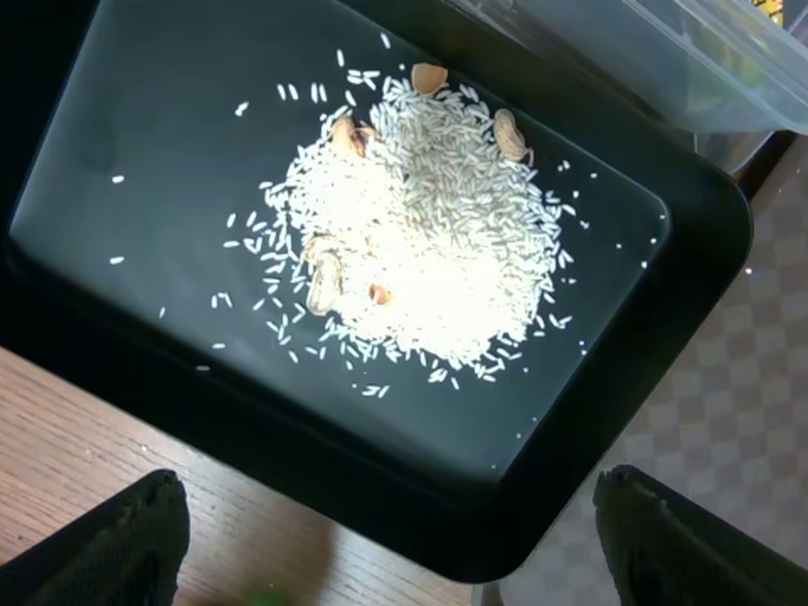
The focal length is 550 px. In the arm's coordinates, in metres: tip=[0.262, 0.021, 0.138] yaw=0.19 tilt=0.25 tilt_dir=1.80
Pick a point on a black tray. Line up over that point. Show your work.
Black tray: pixel (430, 465)
Where the gripper would land: (389, 315)
Error right in the picture ≈ 0.020 m
Error up in the picture ≈ -0.072 m
Picture right, in the arm's axes = (cos(yaw), sin(yaw)) = (cos(0.19), sin(0.19)) = (0.982, 0.189)
Picture up, in the arm's axes = (-sin(yaw), cos(yaw)) = (-0.189, 0.982)
Move = error right × picture right + error up × picture up = 0.020 × (0.982, 0.189) + (-0.072) × (-0.189, 0.982) = (0.033, -0.067) m
Goal = tip + move = (0.262, 0.021) + (0.033, -0.067) = (0.295, -0.046) m
Length of the move = √(0.033² + (-0.067)²) = 0.075 m
Lined up before the move (within 0.02 m)? 0.075 ≥ 0.02, so no
